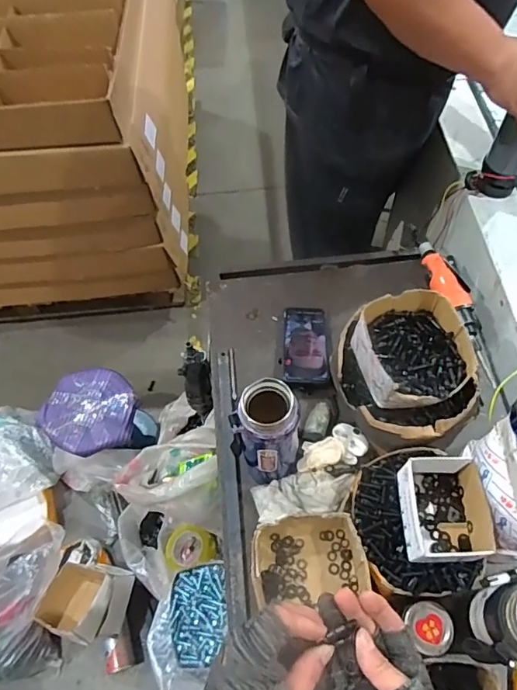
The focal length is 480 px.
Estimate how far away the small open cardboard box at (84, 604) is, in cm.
111.5
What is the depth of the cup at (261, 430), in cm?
64.4
